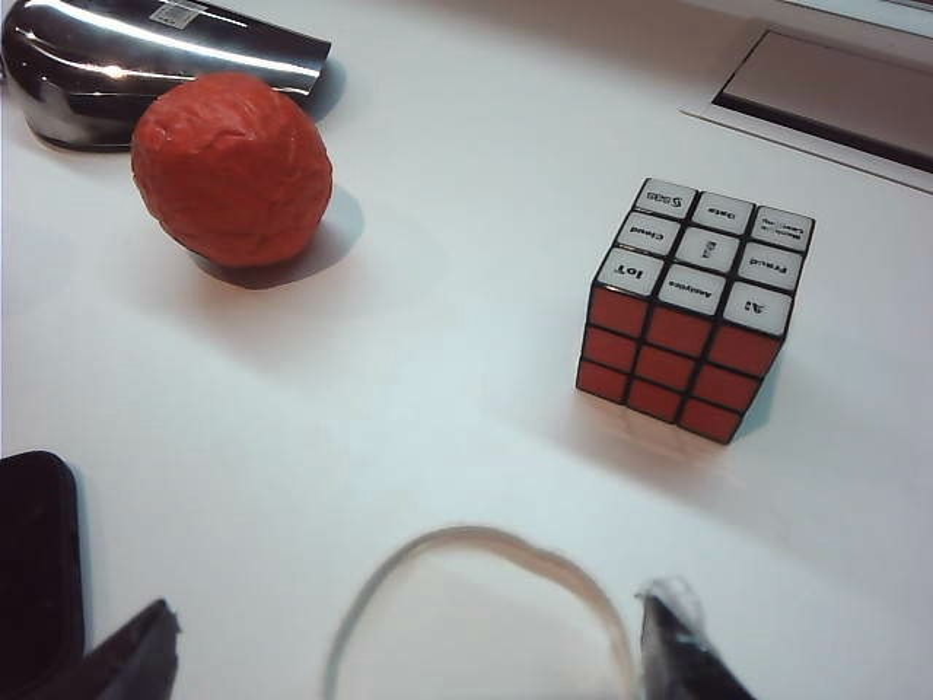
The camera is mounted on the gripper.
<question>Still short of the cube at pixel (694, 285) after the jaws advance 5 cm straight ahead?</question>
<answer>Yes.</answer>
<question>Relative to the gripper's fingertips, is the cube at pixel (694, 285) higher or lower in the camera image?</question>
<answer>Higher.</answer>
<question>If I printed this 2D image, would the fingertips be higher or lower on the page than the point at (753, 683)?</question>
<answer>Higher.</answer>
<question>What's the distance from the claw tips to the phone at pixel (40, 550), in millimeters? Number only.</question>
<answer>165</answer>
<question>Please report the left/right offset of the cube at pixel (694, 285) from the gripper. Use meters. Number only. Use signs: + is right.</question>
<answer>0.073</answer>
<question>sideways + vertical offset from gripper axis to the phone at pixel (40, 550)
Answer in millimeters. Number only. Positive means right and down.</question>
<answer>[-125, 77]</answer>
